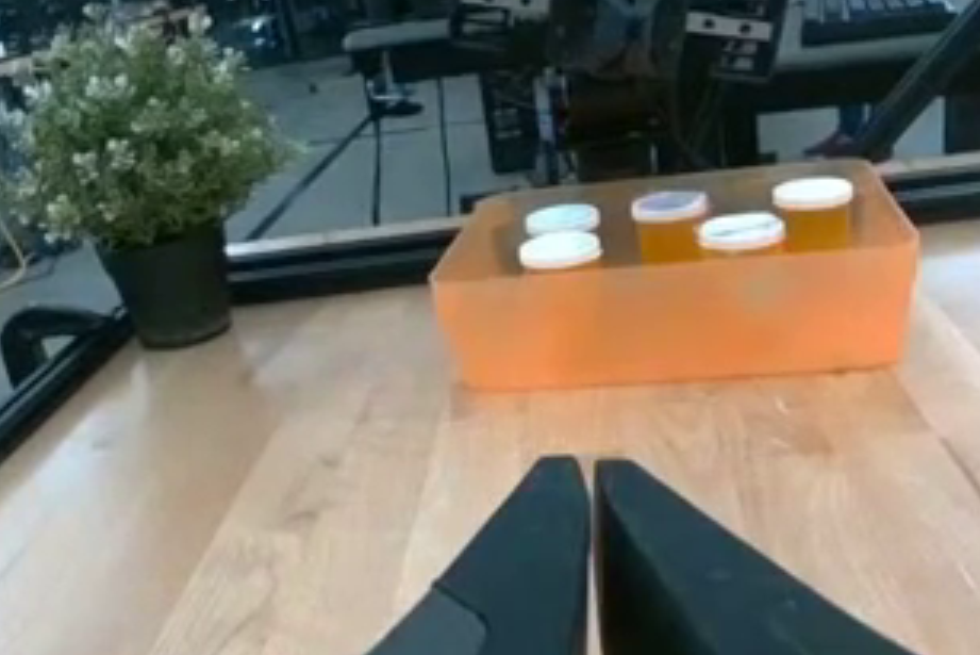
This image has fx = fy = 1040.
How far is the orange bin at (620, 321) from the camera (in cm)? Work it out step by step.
Physical span ≈ 23.9 cm
Edges: (436, 299), (913, 259)
Apparent span = sqrt((913 - 436)^2 + (299 - 259)^2) = 479 px
Depth = focal length * physical span / apparent span = 1040 * 23.9 / 479 = 51.9 cm
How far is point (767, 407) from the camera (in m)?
0.506
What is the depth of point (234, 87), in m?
0.663
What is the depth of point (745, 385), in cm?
53.2
